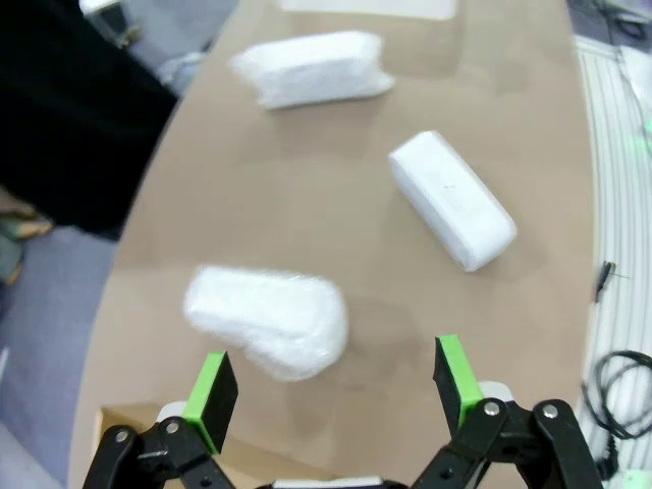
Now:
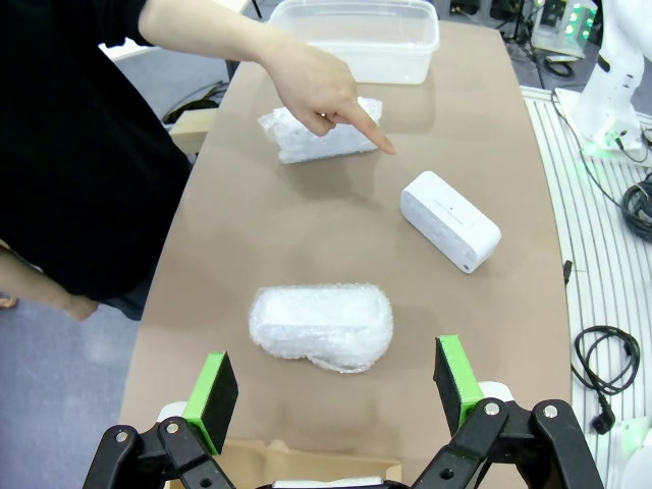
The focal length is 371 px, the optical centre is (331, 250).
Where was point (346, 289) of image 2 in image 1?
[289, 283]
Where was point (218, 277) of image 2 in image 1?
[178, 241]
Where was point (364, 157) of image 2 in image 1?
[361, 104]
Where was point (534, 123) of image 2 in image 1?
[592, 83]
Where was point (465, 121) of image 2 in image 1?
[498, 69]
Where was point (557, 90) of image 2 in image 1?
[623, 48]
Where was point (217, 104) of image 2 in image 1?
hidden
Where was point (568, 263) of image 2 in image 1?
[608, 265]
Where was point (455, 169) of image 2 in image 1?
[476, 129]
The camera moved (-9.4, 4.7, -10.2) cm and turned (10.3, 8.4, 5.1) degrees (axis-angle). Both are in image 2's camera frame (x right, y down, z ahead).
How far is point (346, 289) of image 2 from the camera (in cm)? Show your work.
In image 1: (289, 283)
Lens distortion: small
Without the rotation = (289, 283) rotated by (-10.3, -8.4, -5.1) degrees = (236, 360)
Shift in x = 236 − 346 = -110 px
Pixels from centre = 236 − 331 = -95 px
Depth = (focal length × move right − pixels from centre × move ahead) / shift = (371 × (-9.4) − (-95) × (-10.2)) / (-110) = (-3487.4 − 969) / (-110) = -4456.4 / (-110) = 40.5 cm
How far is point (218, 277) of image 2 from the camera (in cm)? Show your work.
In image 1: (178, 241)
Lens distortion: too large to triangulate
Depth ≈ 50.7 cm
